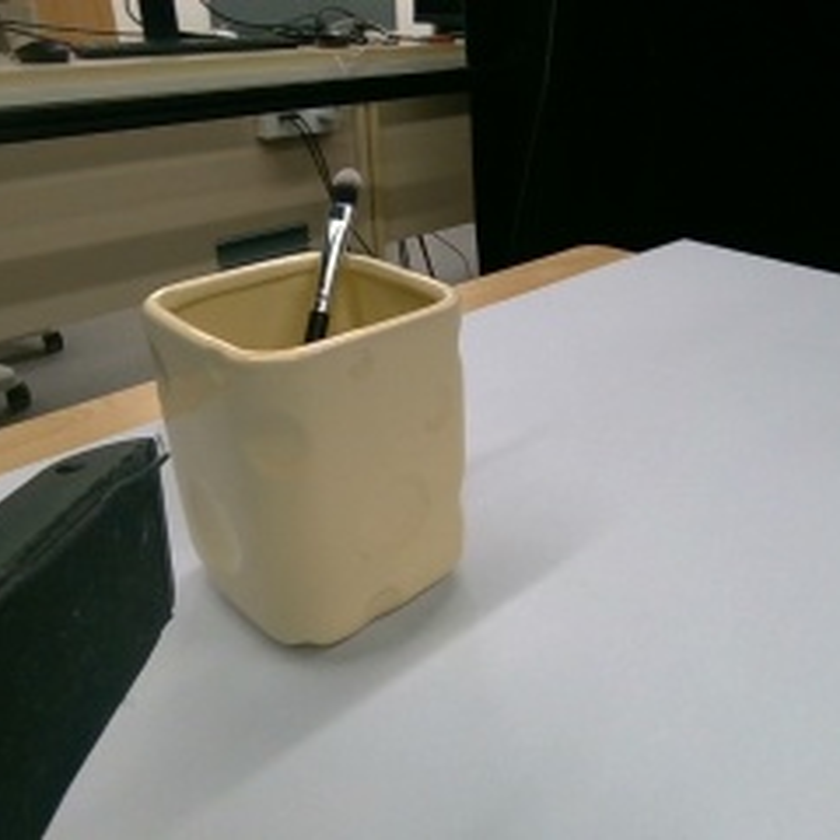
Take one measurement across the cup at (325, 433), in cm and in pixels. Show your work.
Physical span ≈ 13.1 cm
Edges: (290, 256), (364, 624)
Span in pixels = √((364 − 290)² + (624 − 256)²) = 375 px
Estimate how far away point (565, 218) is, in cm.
157.5
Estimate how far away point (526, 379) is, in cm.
43.7
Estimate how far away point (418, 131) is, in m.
1.710
